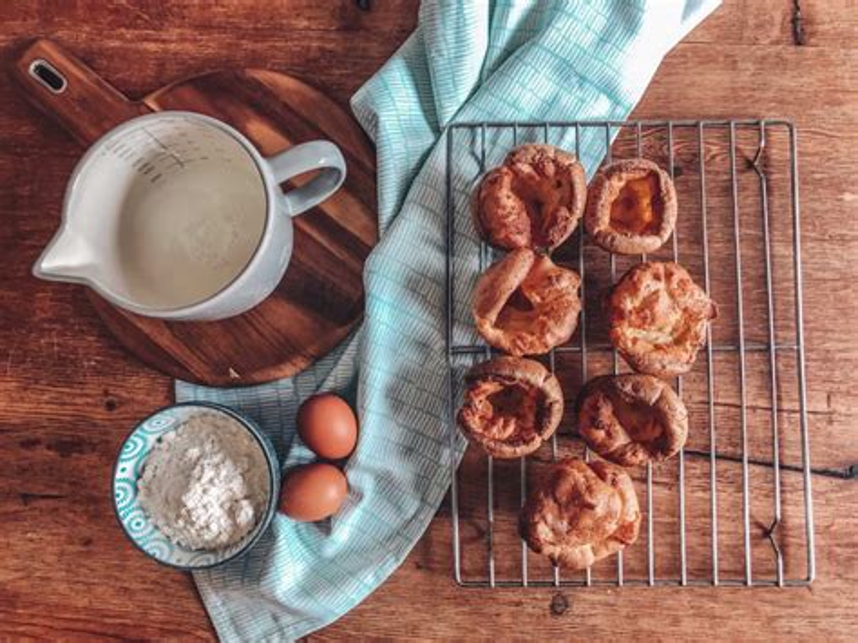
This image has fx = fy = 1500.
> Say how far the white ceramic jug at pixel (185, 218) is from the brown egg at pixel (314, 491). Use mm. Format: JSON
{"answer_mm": 236}
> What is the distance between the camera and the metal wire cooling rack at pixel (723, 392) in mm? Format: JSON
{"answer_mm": 1217}
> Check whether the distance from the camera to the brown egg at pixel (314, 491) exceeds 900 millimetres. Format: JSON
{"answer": true}
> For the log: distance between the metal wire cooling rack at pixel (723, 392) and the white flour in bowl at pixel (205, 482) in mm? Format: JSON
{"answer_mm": 423}
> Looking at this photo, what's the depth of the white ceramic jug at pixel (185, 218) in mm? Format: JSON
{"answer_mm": 1160}
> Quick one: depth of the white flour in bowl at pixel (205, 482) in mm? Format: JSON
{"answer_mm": 1172}
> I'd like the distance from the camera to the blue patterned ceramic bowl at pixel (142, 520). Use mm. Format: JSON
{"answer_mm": 1185}
